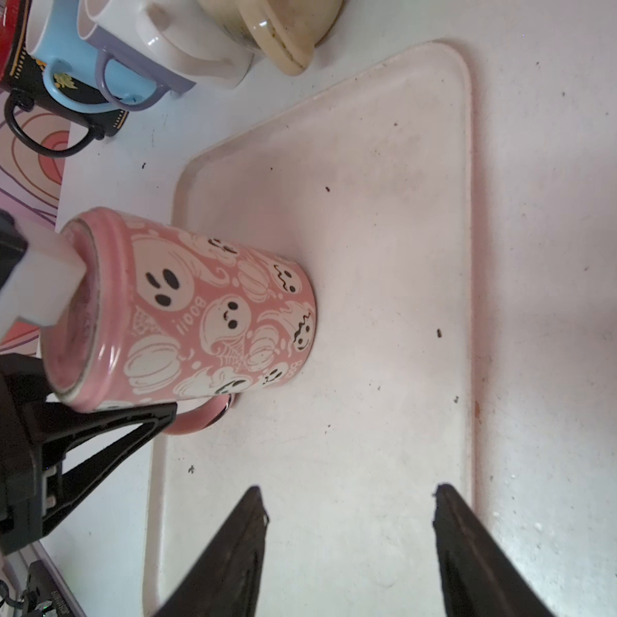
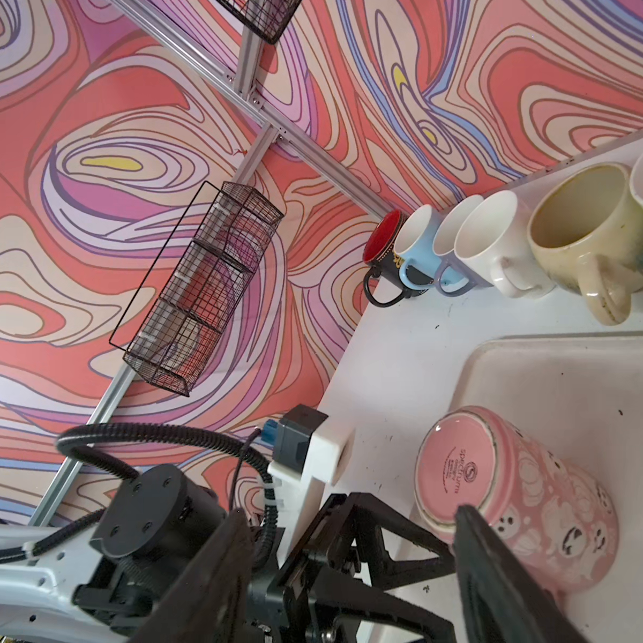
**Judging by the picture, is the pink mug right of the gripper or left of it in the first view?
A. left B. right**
A.

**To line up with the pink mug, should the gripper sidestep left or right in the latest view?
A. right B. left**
A.

